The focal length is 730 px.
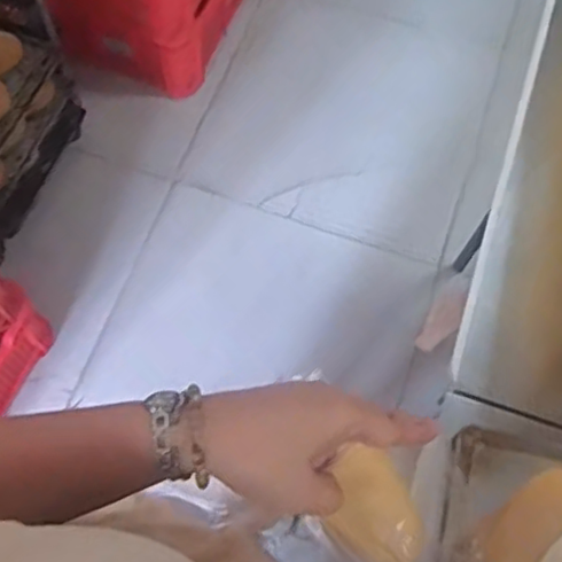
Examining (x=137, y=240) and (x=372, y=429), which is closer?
(x=372, y=429)

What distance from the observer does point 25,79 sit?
51.26 inches

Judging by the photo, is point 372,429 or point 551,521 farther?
point 551,521

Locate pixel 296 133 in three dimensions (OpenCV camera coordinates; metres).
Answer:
(0.033, -0.317, 1.568)

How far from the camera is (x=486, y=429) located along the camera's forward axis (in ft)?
2.147

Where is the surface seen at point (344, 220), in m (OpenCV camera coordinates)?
(0.131, -0.124, 1.511)

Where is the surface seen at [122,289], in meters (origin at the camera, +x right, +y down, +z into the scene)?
(-0.316, 0.017, 1.452)

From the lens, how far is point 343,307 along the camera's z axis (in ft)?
4.737

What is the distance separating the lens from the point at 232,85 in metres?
1.635

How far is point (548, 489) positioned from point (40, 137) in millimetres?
1155

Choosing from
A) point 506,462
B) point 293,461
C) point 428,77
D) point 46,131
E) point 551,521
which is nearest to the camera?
point 293,461

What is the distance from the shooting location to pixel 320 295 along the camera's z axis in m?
1.457

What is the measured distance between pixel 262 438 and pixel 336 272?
3.596 ft

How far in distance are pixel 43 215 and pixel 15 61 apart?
13.44 inches

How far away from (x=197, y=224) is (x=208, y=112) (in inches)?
11.05

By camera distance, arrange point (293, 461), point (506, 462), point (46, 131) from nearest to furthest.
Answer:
point (293, 461) < point (506, 462) < point (46, 131)

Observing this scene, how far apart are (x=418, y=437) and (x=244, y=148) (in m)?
1.195

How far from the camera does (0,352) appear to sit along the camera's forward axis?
4.024 feet

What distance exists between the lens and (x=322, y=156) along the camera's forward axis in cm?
154.9

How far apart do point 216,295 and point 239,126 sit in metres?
0.387

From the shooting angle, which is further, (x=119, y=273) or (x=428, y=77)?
(x=428, y=77)

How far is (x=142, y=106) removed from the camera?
163.5cm

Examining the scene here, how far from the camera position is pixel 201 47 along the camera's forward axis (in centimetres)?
152.4
